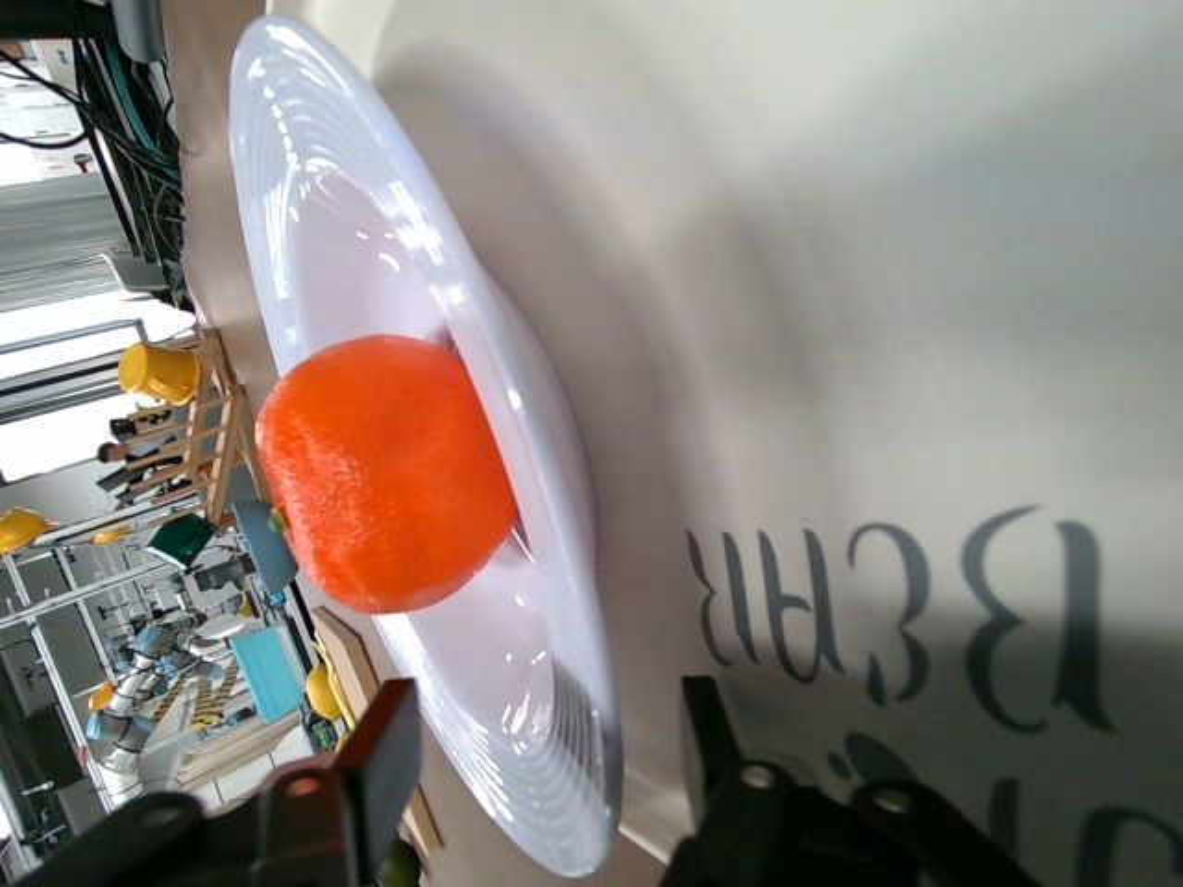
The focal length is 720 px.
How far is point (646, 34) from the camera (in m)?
0.11
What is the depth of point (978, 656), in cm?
10.0
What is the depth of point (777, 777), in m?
0.11
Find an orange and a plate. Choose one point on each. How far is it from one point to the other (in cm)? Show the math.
Orange: pixel (378, 473), depth ≈ 15.9 cm
Plate: pixel (461, 278), depth ≈ 10.7 cm
Gap across the image ≈ 4.2 cm
Depth gap = 15.9 - 10.7 = 5.2 cm
Total distance = √(gap across the image² + depth gap²) = √(4.2² + 5.2²) = 6.7 cm
